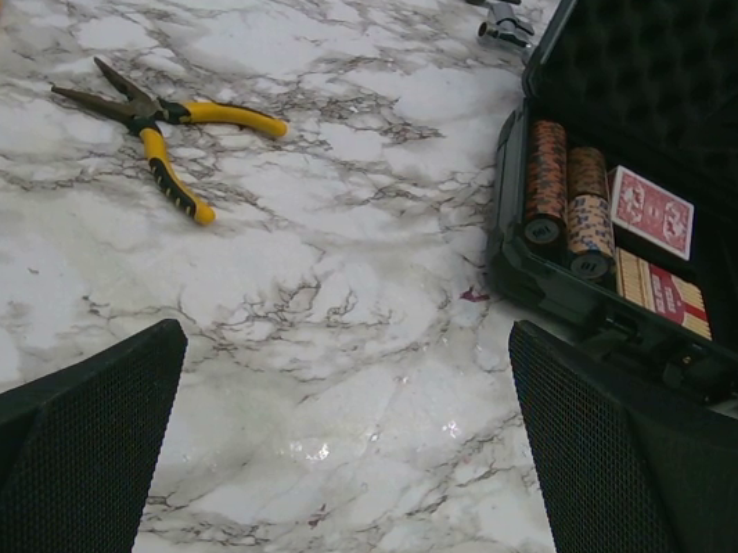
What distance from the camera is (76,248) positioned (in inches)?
13.05

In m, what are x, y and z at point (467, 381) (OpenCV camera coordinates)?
(0.070, 0.075, 0.389)

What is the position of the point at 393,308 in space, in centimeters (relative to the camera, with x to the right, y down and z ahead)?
(1.8, 2.3, 39.6)

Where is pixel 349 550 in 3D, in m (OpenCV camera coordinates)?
(-0.011, 0.154, 0.306)

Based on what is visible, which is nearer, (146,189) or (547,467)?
(547,467)

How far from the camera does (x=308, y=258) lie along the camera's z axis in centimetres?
38.9

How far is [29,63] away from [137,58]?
0.246ft

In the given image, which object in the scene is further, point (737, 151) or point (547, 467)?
point (737, 151)

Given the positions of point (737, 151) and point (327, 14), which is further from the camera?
point (327, 14)

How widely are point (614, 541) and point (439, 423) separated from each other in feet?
0.916

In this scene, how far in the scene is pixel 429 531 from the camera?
1.076 feet

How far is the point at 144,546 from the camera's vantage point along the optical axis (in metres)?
0.273

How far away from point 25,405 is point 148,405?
0.040m

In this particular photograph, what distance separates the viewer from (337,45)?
522 millimetres

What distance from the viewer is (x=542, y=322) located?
441 mm

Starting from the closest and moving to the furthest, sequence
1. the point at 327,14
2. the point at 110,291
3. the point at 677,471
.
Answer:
the point at 677,471, the point at 110,291, the point at 327,14

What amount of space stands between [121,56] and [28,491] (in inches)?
16.38

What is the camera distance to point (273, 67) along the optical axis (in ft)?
1.554

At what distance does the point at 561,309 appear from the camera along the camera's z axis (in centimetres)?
40.9

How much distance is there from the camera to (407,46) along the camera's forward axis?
0.563m

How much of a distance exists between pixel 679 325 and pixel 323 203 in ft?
0.928

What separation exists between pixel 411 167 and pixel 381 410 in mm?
222

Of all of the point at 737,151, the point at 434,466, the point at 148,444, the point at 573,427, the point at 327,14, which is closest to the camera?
the point at 573,427
